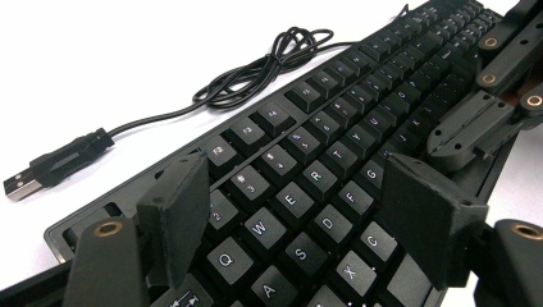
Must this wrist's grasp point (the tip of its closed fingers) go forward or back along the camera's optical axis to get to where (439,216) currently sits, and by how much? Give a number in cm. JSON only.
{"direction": "back", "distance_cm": 4.5}

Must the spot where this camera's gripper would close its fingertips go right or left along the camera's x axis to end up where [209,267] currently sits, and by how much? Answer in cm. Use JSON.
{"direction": "left", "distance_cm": 3.3}

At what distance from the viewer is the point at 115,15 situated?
0.212 metres

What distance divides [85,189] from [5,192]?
0.095ft

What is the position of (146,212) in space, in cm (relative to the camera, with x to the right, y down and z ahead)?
(-2.8, 1.3, 6.2)

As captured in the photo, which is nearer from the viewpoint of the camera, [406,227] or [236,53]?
[406,227]

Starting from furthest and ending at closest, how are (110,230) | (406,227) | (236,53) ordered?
(236,53) → (406,227) → (110,230)

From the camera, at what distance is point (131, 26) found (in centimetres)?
20.8

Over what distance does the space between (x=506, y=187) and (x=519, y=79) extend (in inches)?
2.90

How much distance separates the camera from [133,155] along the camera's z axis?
0.146 meters

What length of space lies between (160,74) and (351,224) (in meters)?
0.150

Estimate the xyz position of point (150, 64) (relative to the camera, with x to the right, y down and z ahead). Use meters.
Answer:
(-0.082, -0.060, 0.187)

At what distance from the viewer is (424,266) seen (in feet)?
0.243

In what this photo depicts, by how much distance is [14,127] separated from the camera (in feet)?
0.467

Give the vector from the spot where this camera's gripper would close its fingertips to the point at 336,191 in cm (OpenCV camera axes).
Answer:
(2.2, 1.1, 2.3)

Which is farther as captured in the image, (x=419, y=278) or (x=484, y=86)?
(x=484, y=86)

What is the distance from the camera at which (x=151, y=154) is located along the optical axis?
148mm

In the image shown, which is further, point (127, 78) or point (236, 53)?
point (236, 53)

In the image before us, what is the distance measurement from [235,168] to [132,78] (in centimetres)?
10.1

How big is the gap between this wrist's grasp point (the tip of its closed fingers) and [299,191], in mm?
17

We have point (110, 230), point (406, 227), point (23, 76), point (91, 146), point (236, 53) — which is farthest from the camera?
point (236, 53)

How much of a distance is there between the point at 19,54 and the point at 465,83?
0.304 metres

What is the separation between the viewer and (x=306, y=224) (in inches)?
4.94

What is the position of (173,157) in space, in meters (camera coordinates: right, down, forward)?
(-0.041, 0.002, 0.116)

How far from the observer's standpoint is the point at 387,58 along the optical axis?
8.38 inches

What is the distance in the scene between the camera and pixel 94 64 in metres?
0.178

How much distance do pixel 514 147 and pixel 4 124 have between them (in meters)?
0.322
